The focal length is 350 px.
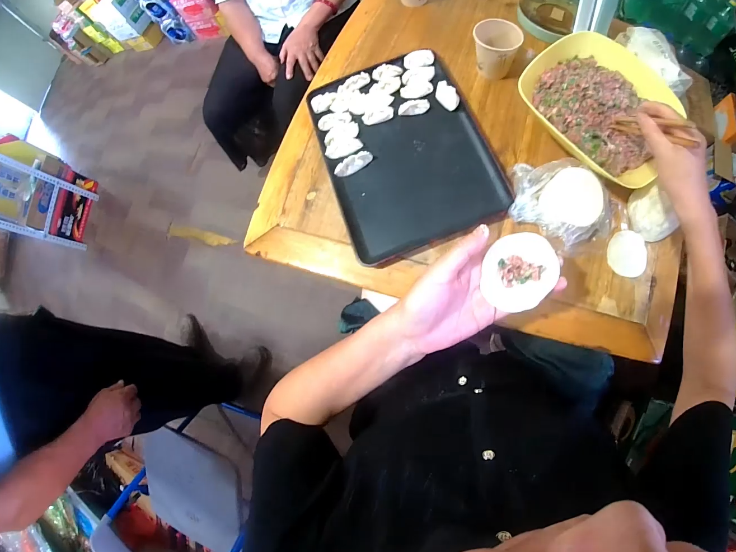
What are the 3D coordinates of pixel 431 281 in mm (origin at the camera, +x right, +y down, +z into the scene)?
(53, 5, 286)

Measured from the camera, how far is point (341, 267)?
477mm

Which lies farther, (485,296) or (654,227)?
(654,227)

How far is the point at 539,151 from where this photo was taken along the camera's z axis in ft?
1.431

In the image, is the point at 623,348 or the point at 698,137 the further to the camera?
the point at 623,348

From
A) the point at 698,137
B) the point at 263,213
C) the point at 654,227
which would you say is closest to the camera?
the point at 698,137

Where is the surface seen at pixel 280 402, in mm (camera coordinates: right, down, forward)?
(-108, 144, 376)

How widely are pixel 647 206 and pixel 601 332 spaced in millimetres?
194

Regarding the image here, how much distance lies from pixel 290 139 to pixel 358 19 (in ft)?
0.957

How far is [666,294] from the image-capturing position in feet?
1.210

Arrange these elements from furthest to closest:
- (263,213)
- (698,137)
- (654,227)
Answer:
(263,213) > (654,227) > (698,137)

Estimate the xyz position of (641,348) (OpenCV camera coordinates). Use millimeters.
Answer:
(389, 109, 375)

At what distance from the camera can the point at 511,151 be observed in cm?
44.6

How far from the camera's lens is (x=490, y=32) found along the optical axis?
0.432 meters

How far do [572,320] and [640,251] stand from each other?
15.4cm

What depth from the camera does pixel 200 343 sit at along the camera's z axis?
1.217 metres

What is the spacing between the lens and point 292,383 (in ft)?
1.228

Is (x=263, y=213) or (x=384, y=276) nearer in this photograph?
(x=384, y=276)

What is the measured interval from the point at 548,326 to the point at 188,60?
253.1 centimetres

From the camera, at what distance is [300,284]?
1.191m

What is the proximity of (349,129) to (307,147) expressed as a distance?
73mm

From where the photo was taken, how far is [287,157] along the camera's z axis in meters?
0.522

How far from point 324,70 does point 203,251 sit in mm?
1014
